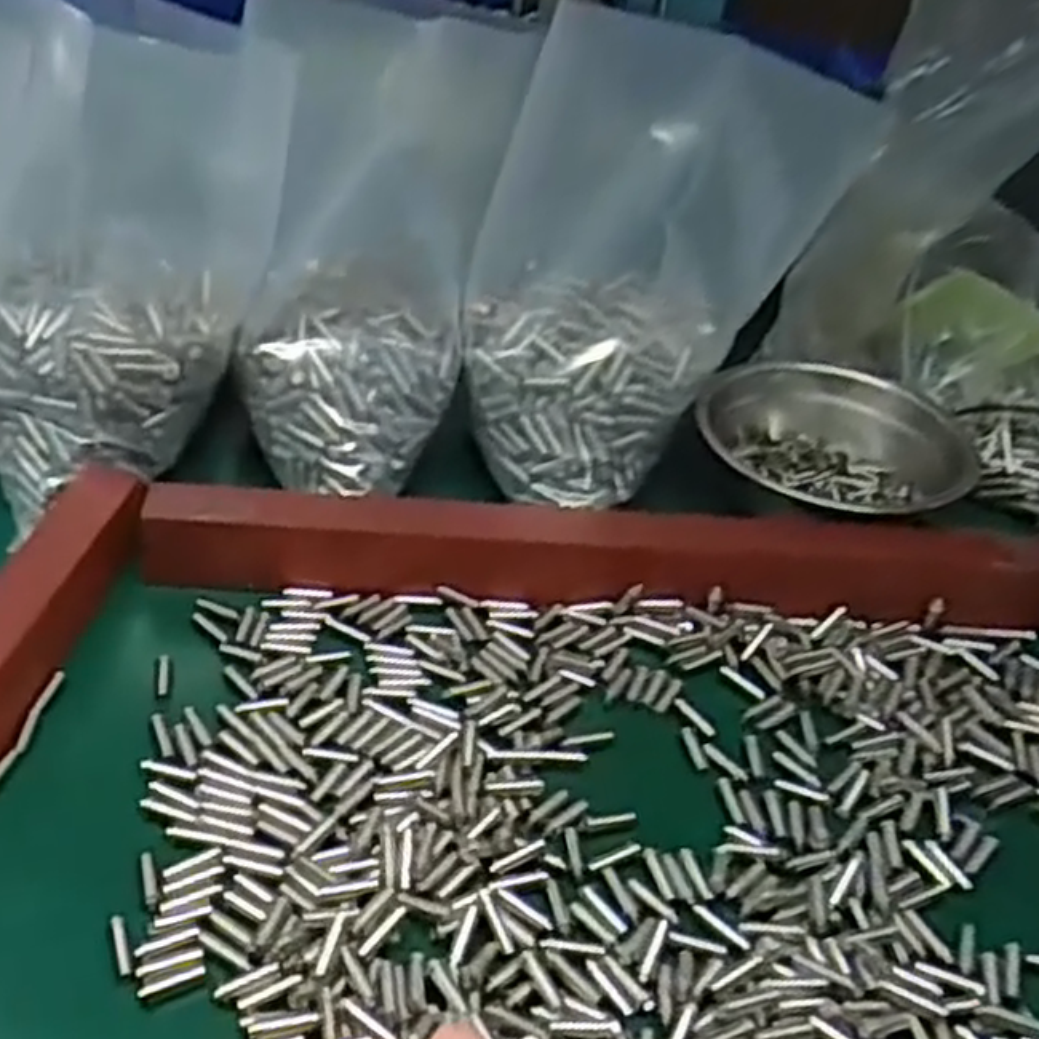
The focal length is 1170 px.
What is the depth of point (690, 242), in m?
0.496
